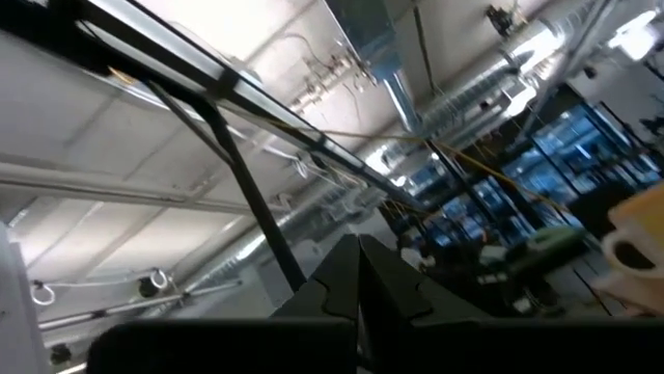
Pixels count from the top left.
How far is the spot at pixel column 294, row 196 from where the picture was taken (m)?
Roughly 4.945 m from the viewpoint.
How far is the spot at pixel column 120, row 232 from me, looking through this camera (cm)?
That's 353.8 cm.
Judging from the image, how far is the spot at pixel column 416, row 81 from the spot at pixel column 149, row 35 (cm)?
About 338.6 cm.
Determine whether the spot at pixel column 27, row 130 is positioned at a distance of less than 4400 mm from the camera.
Yes.
